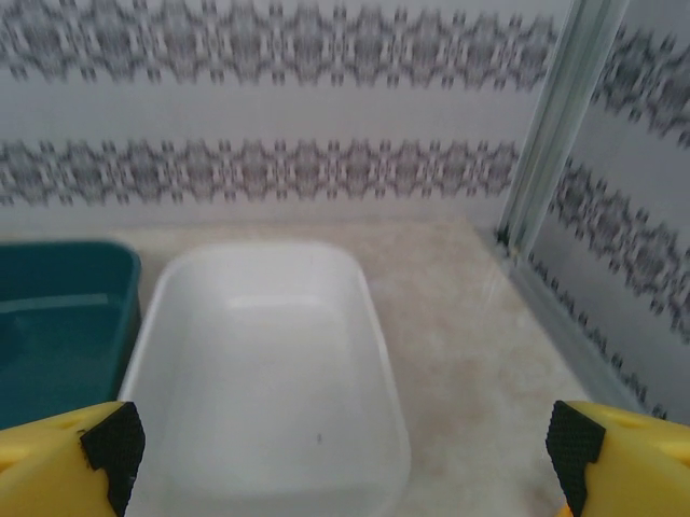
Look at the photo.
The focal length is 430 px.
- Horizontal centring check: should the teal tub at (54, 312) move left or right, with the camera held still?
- Right
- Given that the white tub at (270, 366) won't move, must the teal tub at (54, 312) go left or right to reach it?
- Right
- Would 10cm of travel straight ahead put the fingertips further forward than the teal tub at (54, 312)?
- No
